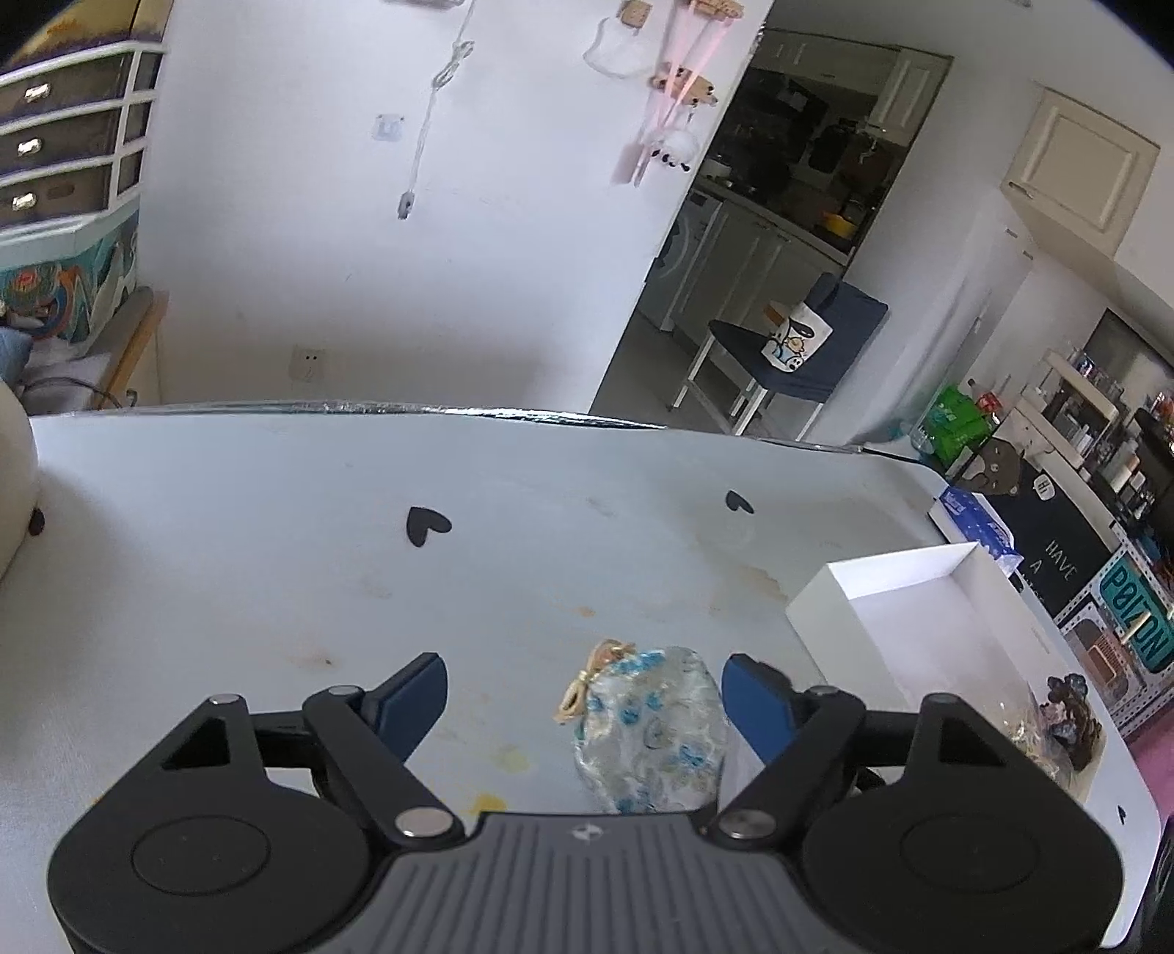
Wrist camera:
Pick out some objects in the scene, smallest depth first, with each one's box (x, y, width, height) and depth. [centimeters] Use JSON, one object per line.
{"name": "blue floral pouch", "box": [555, 640, 172, 174], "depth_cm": 21.2}
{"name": "white box", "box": [787, 543, 283, 169], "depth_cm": 39.5}
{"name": "blue white packet", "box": [930, 486, 93, 91], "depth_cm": 54.9}
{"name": "dark blue chair", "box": [672, 273, 216, 167], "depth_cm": 160.2}
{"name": "white tote bag", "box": [762, 302, 71, 71], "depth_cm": 163.2}
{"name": "green plastic bag", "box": [923, 385, 68, 82], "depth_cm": 176.4}
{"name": "white washing machine", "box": [637, 190, 85, 142], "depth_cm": 280.8}

